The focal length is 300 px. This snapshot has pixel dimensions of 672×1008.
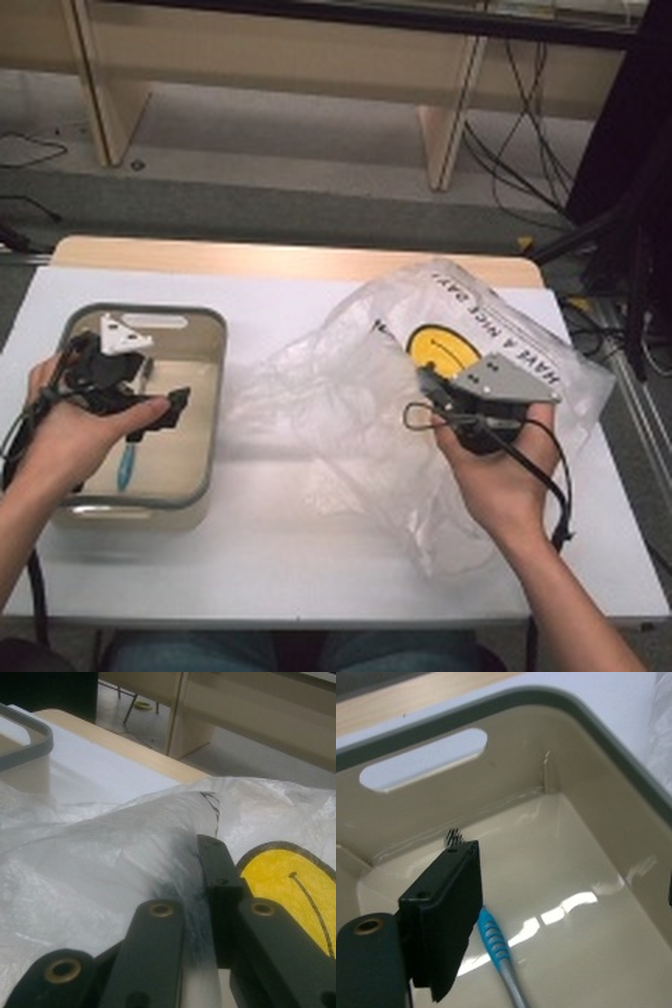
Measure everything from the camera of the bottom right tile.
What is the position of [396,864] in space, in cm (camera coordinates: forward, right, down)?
(24.3, -7.9, 1.8)

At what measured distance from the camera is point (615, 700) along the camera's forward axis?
30.0cm

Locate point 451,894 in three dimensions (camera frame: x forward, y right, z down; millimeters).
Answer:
(79, -13, 13)

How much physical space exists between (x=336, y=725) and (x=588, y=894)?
1.089ft

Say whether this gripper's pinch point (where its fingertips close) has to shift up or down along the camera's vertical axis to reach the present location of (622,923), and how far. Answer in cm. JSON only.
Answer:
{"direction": "down", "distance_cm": 4.7}

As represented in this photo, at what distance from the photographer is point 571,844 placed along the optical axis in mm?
224

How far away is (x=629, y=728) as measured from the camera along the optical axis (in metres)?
0.277

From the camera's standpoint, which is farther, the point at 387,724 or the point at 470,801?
the point at 387,724

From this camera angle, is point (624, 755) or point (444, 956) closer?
point (444, 956)

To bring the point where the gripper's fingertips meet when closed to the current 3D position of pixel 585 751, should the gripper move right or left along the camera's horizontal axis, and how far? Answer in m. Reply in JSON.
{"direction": "right", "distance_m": 0.024}

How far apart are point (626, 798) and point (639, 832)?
0.020 meters

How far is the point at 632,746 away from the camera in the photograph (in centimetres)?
26.5

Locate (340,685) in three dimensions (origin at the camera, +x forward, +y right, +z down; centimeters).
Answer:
(162.1, -78.7, -75.8)

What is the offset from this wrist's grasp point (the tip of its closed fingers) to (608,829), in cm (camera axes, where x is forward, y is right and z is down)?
(8.5, 4.2, -1.5)

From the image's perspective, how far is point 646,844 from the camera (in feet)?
0.523

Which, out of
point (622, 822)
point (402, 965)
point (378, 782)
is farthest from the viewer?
point (378, 782)

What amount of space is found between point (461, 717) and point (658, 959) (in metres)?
0.193

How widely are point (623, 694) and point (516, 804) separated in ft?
0.577

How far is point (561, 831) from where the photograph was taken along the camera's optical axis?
0.231m

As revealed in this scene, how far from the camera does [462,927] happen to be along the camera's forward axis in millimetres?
86

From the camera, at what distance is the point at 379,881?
0.783 ft

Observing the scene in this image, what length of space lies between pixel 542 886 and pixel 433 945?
0.147 meters

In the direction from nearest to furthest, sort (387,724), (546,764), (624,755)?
(624,755) → (546,764) → (387,724)

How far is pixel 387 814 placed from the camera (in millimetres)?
223

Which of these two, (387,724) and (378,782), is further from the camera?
(387,724)

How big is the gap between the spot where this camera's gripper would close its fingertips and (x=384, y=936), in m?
0.069
